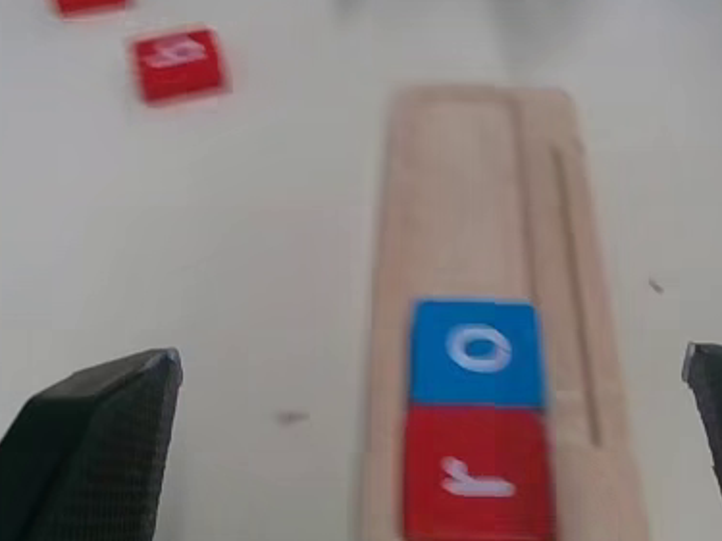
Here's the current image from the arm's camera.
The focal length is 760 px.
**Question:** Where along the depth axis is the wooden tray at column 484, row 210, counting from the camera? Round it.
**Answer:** ~22 centimetres

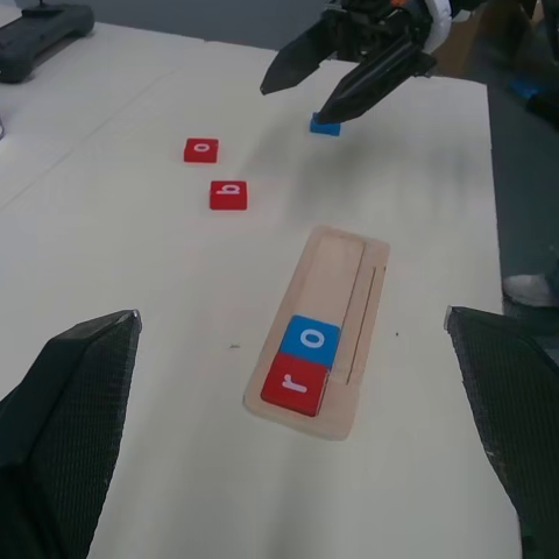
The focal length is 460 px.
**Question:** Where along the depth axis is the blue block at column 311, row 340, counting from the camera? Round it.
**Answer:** ~29 centimetres

